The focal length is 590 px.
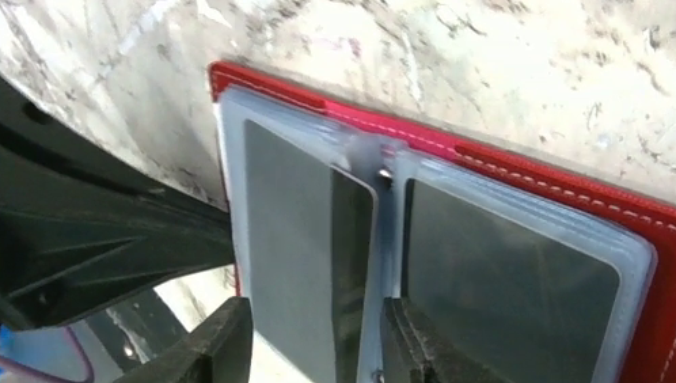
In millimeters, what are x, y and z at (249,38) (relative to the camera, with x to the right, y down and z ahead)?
(-28, -47, 187)

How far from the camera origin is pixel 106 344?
0.425 metres

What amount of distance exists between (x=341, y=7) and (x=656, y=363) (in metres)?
0.110

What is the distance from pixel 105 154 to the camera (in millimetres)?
195

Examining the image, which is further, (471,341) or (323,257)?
(323,257)

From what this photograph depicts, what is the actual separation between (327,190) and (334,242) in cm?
1.5

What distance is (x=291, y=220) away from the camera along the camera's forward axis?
6.84 inches

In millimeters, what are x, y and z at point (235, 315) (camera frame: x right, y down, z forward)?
(-22, 27, 126)

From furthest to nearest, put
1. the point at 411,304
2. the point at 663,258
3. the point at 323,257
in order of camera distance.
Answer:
the point at 323,257
the point at 411,304
the point at 663,258

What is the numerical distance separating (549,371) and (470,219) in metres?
0.038

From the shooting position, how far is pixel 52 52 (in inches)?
12.44

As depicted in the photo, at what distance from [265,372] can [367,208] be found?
5.40 inches

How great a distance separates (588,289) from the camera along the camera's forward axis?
0.113 meters

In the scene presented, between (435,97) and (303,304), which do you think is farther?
(303,304)

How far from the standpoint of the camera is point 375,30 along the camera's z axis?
0.148 metres

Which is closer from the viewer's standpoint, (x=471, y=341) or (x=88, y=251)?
(x=471, y=341)

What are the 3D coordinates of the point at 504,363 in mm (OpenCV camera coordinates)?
(39, 40, 135)

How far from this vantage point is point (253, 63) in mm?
189

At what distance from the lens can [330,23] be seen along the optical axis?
15.9cm

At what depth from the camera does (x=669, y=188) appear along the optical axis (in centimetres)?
10.7

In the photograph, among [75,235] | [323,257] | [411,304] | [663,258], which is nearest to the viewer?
[663,258]

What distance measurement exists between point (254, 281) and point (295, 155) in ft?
0.199

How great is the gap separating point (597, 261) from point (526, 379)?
3.7 cm
